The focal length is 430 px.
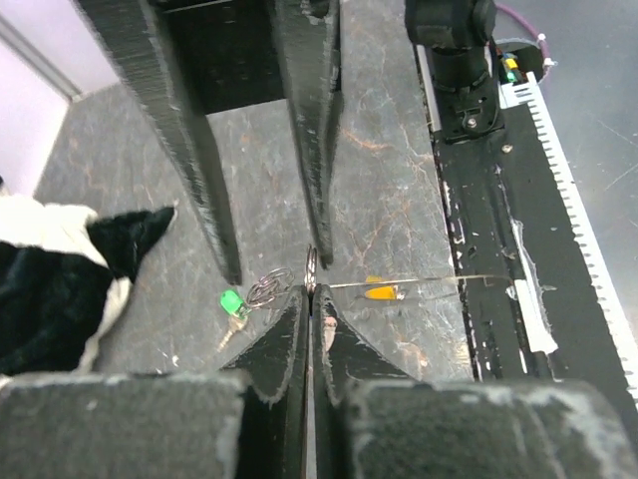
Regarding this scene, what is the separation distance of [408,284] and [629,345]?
196 mm

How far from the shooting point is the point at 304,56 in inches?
4.96

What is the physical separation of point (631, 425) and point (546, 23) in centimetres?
48.3

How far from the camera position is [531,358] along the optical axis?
37.9 centimetres

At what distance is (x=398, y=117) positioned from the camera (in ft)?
1.86

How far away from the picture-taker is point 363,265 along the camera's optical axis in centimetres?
48.0

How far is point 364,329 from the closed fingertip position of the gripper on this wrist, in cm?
31.0

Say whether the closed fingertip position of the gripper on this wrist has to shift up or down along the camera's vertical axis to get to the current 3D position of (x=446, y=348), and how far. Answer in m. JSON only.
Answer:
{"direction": "down", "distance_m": 0.085}

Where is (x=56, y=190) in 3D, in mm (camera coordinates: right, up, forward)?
(-472, 89, 765)

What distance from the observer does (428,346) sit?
0.41 m

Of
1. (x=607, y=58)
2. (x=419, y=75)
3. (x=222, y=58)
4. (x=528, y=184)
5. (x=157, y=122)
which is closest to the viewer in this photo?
(x=157, y=122)

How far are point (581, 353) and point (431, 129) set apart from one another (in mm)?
308

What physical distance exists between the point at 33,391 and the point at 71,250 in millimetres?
547

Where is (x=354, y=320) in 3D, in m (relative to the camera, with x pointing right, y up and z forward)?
(0.037, -0.086, 0.455)

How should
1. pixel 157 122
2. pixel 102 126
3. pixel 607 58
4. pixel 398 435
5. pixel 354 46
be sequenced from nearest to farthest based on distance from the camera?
pixel 398 435 → pixel 157 122 → pixel 607 58 → pixel 354 46 → pixel 102 126

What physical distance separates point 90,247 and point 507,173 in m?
0.50

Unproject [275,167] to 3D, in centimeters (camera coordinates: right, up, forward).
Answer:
(-6.1, 10.1, 60.1)

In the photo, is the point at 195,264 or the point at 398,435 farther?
the point at 195,264

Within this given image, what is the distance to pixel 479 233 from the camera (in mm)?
452

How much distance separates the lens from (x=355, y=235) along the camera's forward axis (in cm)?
50.4

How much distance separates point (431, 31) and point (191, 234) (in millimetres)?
389

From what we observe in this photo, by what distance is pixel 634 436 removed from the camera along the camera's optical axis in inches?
12.93

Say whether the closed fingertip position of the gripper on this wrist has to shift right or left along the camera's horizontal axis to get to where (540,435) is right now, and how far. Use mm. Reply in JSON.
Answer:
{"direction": "right", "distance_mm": 19}

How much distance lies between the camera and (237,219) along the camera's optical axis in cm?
58.0

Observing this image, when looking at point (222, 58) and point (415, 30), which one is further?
point (415, 30)

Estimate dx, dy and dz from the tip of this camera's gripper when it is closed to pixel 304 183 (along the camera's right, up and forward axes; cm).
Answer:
(-0.2, 3.7, -1.1)

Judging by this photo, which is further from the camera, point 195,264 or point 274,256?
point 195,264
